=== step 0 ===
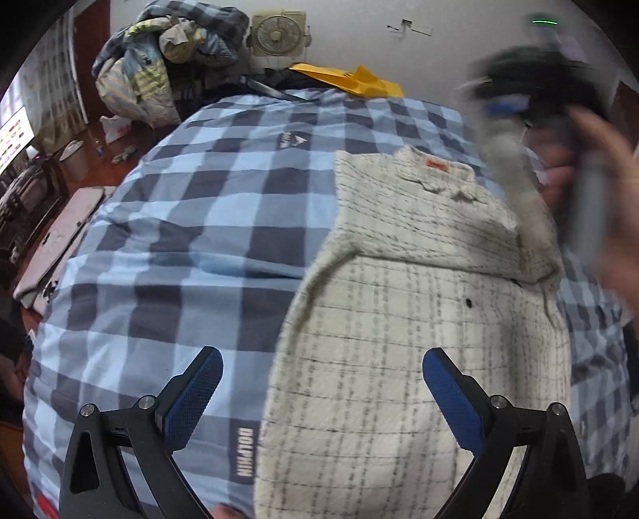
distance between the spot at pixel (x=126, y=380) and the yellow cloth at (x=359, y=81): 92.8 cm
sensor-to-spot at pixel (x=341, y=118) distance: 55.6 cm
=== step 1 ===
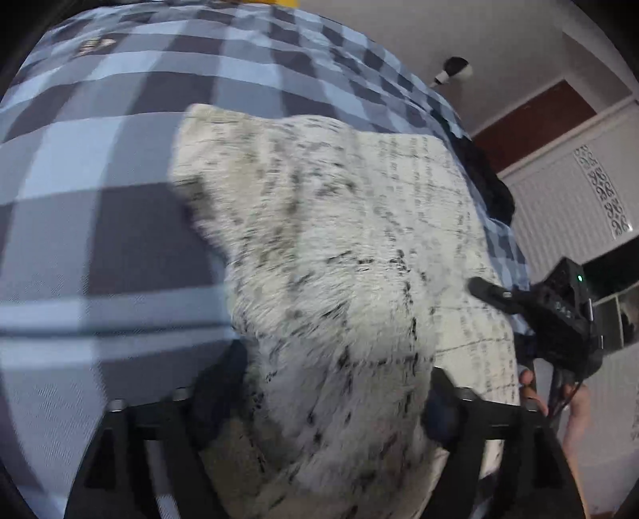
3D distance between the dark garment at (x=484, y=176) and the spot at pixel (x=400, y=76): 40.6 cm
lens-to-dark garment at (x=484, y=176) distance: 53.6 cm
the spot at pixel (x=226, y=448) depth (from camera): 8.5 cm
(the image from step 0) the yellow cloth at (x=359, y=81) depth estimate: 61.2 cm
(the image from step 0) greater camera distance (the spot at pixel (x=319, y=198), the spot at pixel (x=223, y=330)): the spot at pixel (x=319, y=198)
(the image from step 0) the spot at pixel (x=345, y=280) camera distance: 29.9 cm
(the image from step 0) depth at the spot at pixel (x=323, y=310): 27.3 cm
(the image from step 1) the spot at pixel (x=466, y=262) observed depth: 17.6 cm
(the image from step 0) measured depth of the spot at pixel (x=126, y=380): 19.9 cm
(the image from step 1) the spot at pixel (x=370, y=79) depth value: 40.0 cm
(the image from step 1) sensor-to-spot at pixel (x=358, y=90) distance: 33.7 cm
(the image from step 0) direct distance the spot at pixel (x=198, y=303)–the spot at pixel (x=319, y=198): 24.0 cm
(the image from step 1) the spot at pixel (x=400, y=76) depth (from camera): 55.3 cm
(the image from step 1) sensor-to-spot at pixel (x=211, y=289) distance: 11.5 cm
